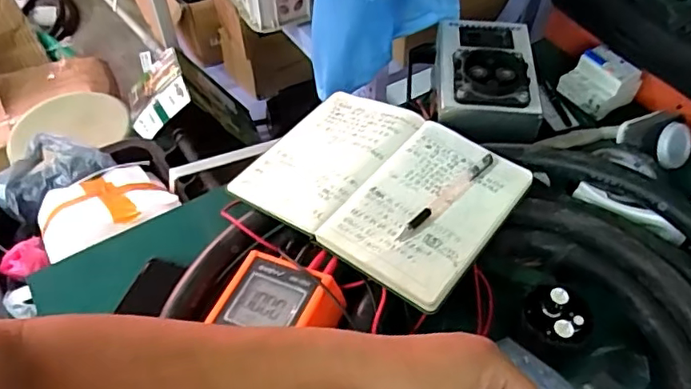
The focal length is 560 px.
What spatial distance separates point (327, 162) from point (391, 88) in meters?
0.436

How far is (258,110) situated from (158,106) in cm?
58.8

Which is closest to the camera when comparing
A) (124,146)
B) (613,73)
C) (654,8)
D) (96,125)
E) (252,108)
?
(654,8)

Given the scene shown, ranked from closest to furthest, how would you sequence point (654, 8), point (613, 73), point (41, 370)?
point (41, 370) < point (654, 8) < point (613, 73)

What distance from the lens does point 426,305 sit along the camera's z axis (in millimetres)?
517

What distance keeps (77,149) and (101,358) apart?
946 millimetres

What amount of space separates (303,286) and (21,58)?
71.29 inches

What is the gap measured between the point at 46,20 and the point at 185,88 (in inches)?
58.62

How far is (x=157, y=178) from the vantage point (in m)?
1.163

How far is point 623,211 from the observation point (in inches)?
25.46

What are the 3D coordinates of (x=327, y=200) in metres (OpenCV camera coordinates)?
(-0.019, 0.006, 0.606)

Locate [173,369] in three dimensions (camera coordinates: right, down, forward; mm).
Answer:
(-98, 100, 321)

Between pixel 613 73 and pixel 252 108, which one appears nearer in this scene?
pixel 613 73

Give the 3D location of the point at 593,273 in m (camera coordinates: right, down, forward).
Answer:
(0.261, 0.083, 0.591)

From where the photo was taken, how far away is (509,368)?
348 millimetres

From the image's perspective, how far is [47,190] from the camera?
3.704 feet

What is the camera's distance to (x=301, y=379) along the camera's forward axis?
33.0 cm

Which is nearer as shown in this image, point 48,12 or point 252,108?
point 252,108

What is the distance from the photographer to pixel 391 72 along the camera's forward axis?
1014 millimetres

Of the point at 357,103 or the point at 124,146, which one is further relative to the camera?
the point at 124,146

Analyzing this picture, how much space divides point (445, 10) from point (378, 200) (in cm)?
28.6

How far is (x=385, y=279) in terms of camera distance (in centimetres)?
54.1

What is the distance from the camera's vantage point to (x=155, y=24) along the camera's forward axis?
2.047m
